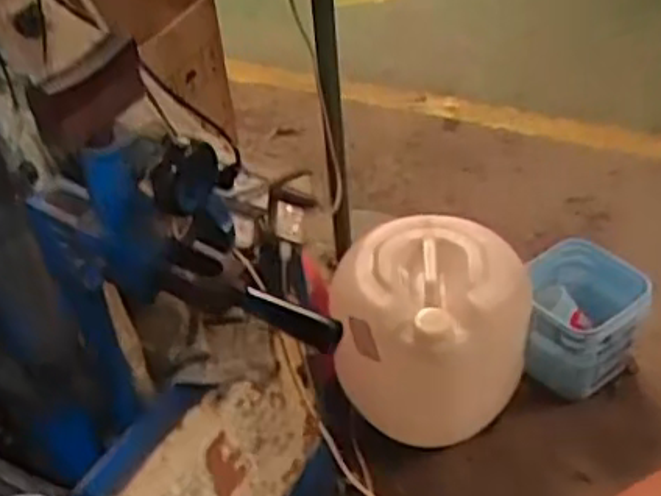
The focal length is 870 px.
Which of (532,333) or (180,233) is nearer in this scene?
(180,233)

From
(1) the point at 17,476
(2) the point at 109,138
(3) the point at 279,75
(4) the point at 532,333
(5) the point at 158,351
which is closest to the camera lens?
(2) the point at 109,138

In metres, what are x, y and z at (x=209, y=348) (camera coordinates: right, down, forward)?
(-0.133, 0.112, 0.959)

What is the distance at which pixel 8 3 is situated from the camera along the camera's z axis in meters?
0.95

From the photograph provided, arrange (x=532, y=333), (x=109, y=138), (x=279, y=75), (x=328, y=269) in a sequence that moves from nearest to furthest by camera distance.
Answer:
(x=109, y=138), (x=532, y=333), (x=328, y=269), (x=279, y=75)

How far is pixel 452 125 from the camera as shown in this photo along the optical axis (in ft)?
7.97

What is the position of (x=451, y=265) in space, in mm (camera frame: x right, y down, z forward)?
(209, 32, 1505)

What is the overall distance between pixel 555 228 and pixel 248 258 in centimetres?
131.6

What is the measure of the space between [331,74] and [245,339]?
1.525 feet

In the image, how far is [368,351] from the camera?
1.46m

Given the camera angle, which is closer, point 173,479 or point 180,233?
point 180,233

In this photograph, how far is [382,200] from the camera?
2.21m

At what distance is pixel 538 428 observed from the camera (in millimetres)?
1619

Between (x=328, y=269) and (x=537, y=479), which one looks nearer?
(x=537, y=479)

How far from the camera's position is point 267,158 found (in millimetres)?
2431

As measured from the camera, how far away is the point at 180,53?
1.26m

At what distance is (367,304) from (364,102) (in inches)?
43.83

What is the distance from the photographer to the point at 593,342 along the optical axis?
1.59 meters

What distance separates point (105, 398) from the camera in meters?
0.93

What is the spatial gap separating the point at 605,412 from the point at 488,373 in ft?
0.94

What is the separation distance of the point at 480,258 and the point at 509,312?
108 millimetres

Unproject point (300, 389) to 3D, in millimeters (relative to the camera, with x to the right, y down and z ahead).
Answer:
(-40, 189, 1156)

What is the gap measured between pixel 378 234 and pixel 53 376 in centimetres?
73.3
